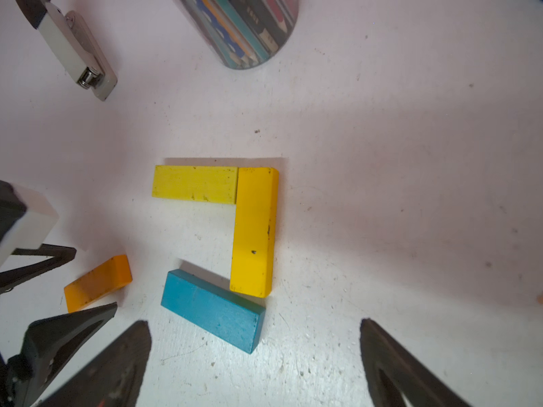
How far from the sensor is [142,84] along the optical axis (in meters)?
0.254

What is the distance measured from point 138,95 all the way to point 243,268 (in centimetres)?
22.4

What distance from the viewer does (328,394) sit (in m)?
0.163

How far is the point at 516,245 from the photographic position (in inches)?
5.54

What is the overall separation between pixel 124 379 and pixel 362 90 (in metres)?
0.208

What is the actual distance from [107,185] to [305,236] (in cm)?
23.5

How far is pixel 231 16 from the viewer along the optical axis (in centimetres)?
15.8

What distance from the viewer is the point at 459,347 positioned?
0.144m

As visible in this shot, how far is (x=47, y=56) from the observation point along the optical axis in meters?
0.326

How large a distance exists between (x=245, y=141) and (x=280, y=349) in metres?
0.162

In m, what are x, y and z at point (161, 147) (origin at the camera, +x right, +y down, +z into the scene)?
(-0.116, -0.055, 0.235)

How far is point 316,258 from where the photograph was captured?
0.575ft

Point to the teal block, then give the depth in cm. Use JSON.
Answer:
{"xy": [212, 310], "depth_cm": 18.3}

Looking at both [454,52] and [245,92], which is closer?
[454,52]

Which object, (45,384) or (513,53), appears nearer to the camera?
(513,53)

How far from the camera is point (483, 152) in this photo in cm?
15.0

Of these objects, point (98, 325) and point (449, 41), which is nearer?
point (449, 41)

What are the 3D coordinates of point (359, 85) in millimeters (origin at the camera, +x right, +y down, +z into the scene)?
(66, -84, 178)
